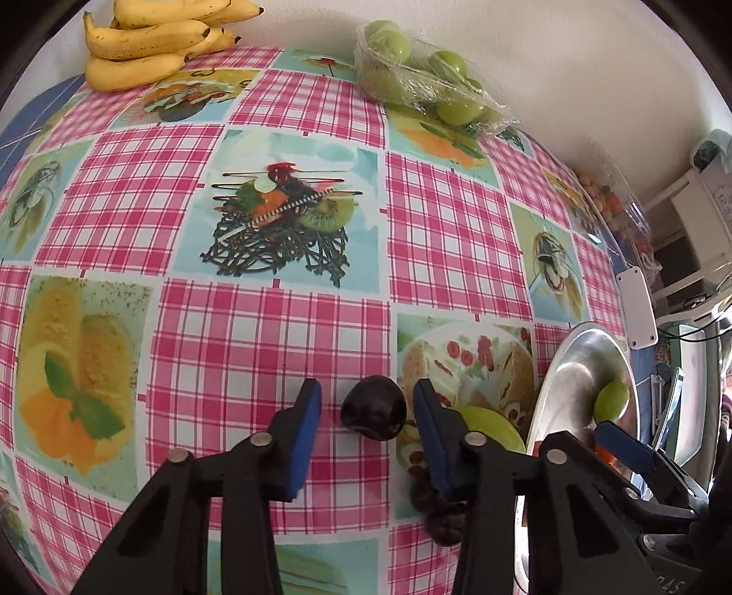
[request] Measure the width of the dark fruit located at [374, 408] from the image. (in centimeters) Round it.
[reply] around 3 centimeters
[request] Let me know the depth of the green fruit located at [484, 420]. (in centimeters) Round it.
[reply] around 12 centimeters
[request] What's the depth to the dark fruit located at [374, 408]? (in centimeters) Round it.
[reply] around 11 centimeters
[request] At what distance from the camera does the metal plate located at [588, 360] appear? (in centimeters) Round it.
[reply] around 20 centimeters
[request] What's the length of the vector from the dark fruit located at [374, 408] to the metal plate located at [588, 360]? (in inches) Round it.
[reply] around 9 inches
